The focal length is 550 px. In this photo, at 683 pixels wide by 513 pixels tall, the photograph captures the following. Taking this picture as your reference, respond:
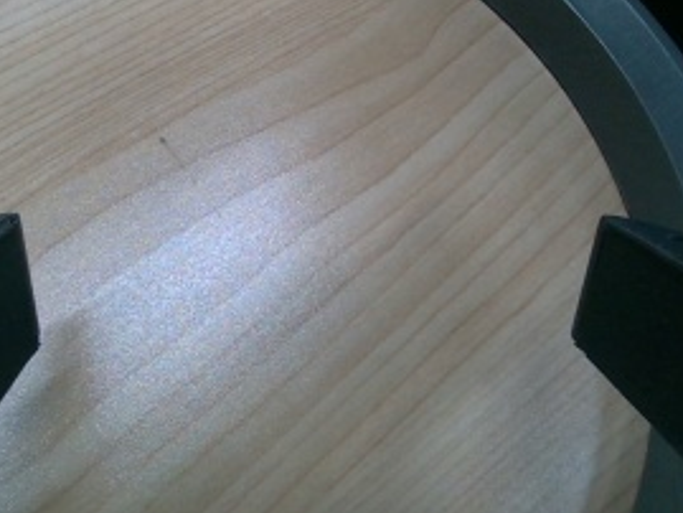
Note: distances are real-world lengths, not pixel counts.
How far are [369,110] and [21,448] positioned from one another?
111mm

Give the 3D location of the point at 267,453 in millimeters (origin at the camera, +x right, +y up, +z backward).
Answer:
(-15, -40, -110)

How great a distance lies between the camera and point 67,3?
13.4 centimetres

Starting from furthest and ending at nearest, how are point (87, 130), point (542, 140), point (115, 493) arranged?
point (542, 140) > point (87, 130) > point (115, 493)

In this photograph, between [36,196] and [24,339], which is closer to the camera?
[24,339]

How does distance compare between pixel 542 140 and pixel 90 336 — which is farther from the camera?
pixel 542 140

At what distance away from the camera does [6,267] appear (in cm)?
7.2

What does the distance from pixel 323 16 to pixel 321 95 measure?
0.087 ft

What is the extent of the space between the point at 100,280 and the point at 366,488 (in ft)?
0.231

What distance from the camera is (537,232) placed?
0.471ft

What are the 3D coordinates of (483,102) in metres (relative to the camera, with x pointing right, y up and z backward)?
(0.038, 0.042, -0.154)

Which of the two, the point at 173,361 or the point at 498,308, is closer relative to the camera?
the point at 173,361

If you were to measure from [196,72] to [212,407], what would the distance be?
83 mm

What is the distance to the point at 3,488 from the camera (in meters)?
0.096

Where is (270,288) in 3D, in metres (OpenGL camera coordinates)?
(-0.016, -0.007, -0.122)

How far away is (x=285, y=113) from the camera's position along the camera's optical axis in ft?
0.455

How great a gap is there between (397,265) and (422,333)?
0.017 meters

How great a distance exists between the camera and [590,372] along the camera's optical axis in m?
0.133

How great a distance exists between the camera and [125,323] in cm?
11.2

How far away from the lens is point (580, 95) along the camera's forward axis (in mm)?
159

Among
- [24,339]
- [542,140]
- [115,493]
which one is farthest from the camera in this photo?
[542,140]

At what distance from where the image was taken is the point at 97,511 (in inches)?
3.91

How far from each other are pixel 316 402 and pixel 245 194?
5.0 cm
